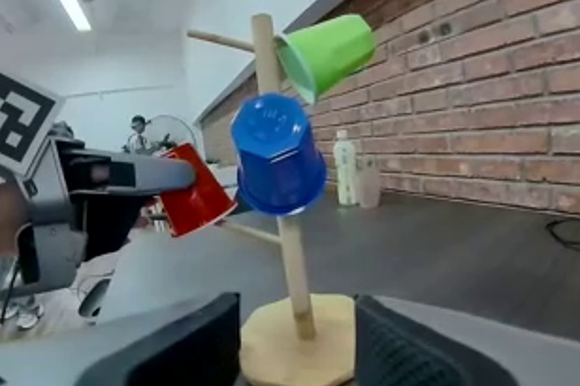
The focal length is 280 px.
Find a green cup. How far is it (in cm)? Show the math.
Position in the image: (319, 57)
Edge pixels: (311, 27), (345, 76)
Span in pixels = sqrt((345 - 311)^2 + (76 - 27)^2) = 60 px
True span: about 5.4 cm
Distance = focal length * true span / span in pixels = 280 * 5.4 / 60 = 25.2 cm
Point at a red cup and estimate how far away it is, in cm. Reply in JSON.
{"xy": [193, 208], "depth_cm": 24.3}
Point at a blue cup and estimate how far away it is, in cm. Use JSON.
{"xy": [281, 166], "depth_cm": 17.3}
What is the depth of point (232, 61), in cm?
192.1
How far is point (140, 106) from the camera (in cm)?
443.3
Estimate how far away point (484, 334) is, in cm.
6.5
